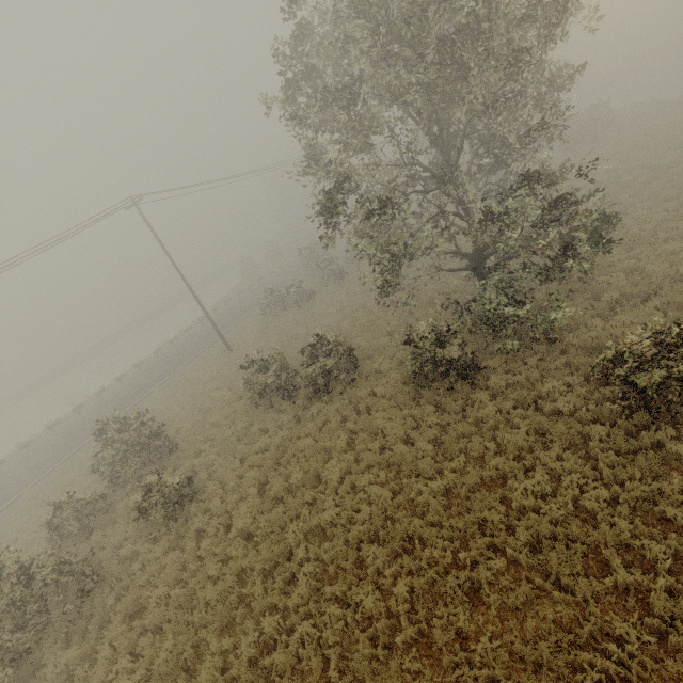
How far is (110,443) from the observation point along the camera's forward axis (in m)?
15.6

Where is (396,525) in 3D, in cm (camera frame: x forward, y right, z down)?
(889, 143, 479)

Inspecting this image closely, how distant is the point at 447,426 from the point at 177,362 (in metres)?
25.9

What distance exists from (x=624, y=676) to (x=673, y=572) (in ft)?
6.92

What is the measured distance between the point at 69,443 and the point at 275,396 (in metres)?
17.8

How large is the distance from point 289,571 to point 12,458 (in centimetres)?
3137

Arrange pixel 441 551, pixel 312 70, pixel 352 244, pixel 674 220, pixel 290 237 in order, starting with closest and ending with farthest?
pixel 441 551
pixel 352 244
pixel 312 70
pixel 674 220
pixel 290 237

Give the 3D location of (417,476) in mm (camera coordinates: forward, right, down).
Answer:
(10508, 2348, 4154)

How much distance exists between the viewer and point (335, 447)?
42.0 ft

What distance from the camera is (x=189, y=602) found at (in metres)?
10.2

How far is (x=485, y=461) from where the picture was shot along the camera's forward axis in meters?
9.98

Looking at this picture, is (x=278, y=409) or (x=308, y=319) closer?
(x=278, y=409)

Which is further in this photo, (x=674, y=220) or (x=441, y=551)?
(x=674, y=220)

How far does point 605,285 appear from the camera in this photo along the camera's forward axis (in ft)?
46.3

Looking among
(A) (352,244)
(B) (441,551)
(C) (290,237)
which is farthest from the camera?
(C) (290,237)

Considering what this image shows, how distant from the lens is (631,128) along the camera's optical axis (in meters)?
32.2

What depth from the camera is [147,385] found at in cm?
2811

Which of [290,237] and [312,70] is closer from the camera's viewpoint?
[312,70]

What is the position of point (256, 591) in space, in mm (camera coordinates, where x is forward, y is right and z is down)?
(9156, -2275, 6710)

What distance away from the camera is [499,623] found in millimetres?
6820
